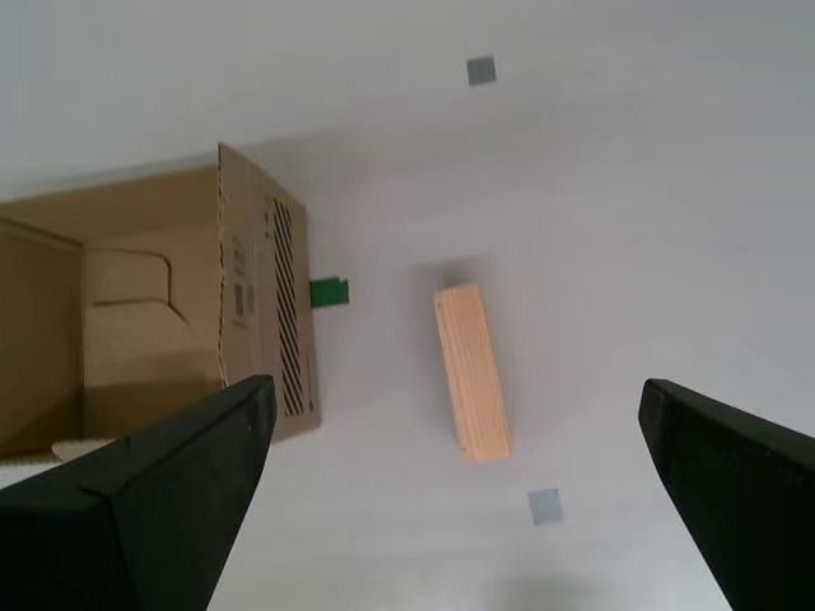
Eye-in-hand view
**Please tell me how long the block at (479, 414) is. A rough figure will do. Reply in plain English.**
The actual length of the block at (479, 414) is close to 124 mm.

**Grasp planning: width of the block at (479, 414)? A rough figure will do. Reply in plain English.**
A gripper closing on the block at (479, 414) needs an opening of about 35 mm.

